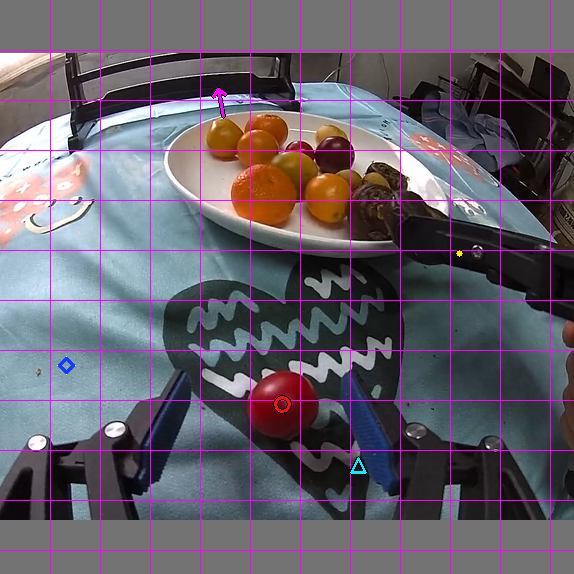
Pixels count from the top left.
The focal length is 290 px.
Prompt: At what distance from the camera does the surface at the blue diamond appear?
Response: Around 12.1cm.

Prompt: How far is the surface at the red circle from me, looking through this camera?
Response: Around 10.9cm.

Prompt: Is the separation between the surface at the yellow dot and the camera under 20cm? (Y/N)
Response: Y.

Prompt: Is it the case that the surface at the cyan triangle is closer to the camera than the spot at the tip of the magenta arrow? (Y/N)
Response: Y.

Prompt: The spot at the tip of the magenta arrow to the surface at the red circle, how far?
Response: Around 47.0cm.

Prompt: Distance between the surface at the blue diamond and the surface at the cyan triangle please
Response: Around 16.4cm.

